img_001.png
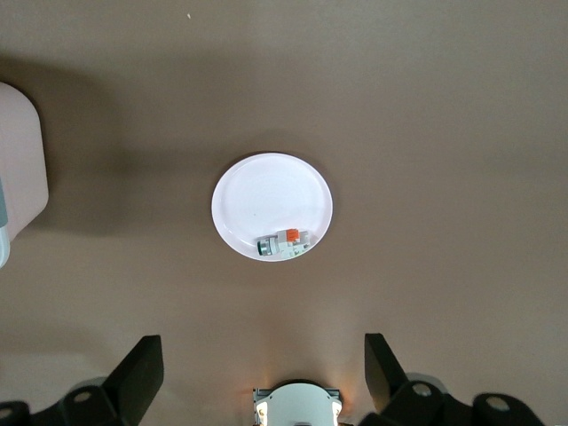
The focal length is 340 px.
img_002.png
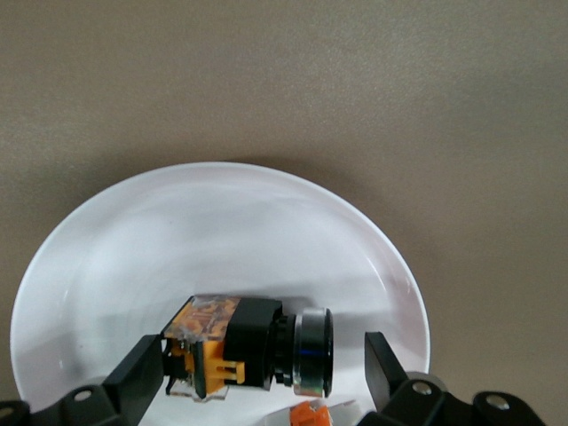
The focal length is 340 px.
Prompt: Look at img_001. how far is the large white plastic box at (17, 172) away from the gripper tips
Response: Approximately 17.0 inches

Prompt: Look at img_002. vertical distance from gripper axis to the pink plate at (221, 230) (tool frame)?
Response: Up 2.1 inches

